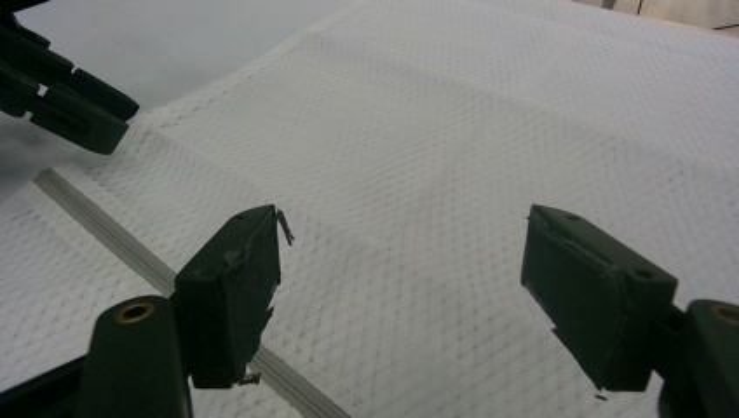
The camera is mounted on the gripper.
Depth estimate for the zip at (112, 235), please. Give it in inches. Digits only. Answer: 8.2
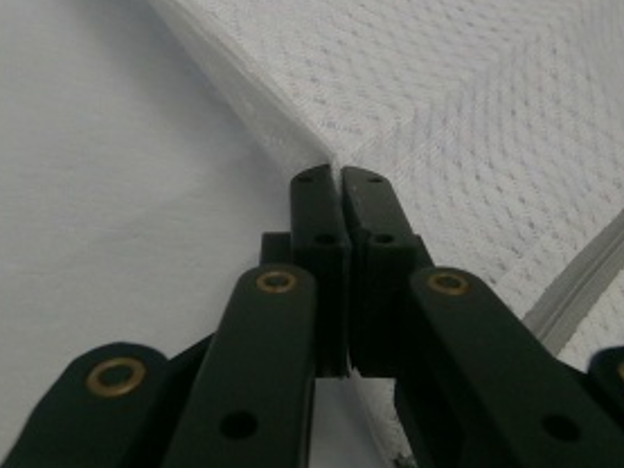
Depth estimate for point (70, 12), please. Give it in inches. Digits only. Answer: 4.6
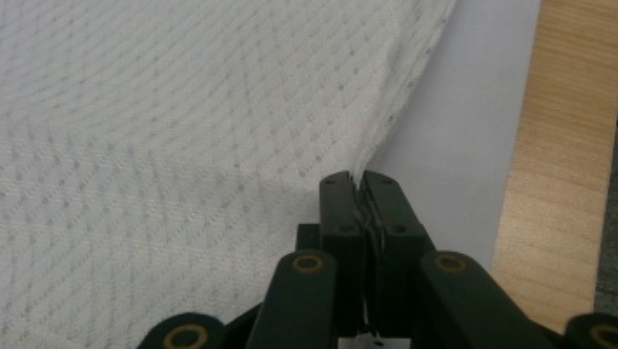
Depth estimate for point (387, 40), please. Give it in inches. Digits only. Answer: 5.3
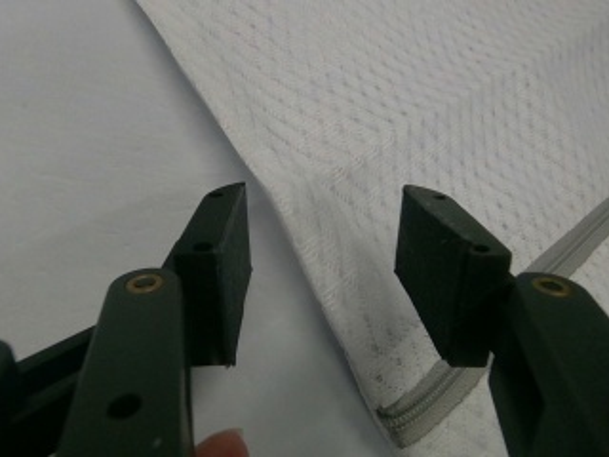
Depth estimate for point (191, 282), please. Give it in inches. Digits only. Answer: 2.9
